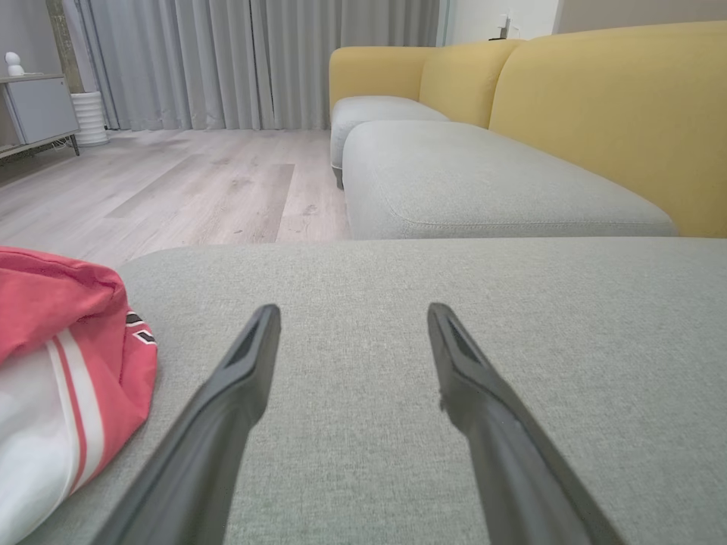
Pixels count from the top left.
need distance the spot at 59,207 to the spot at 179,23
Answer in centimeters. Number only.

233

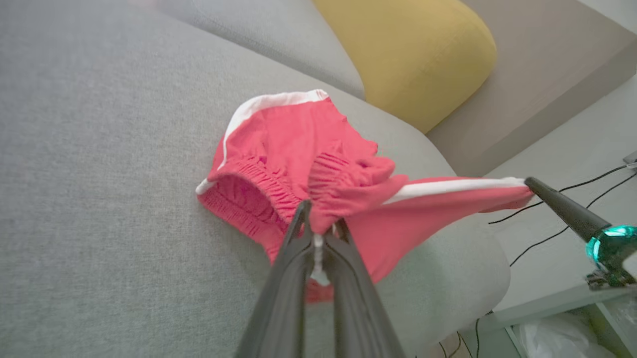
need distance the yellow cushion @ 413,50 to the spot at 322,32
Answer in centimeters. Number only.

30

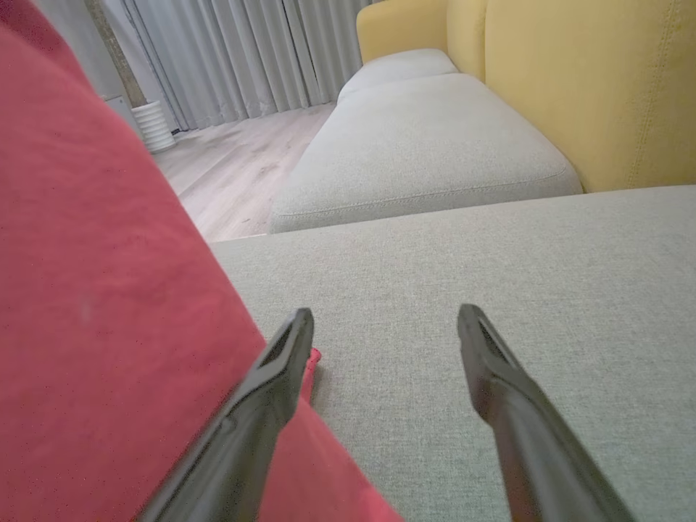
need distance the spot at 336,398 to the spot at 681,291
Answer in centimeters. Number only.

26

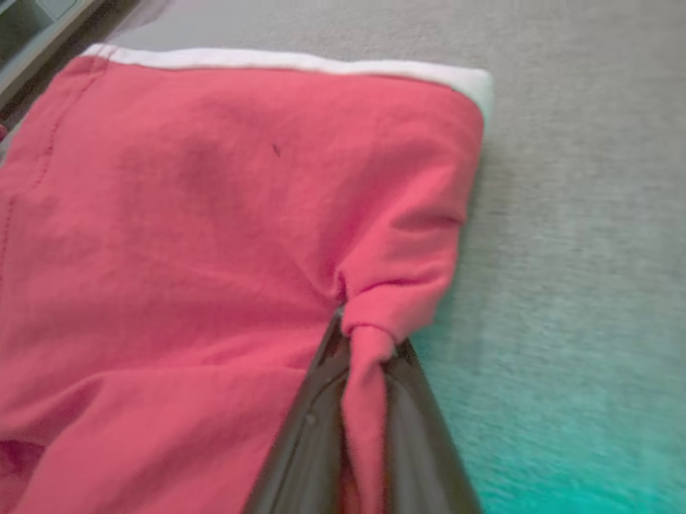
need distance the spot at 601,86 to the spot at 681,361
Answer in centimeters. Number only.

9

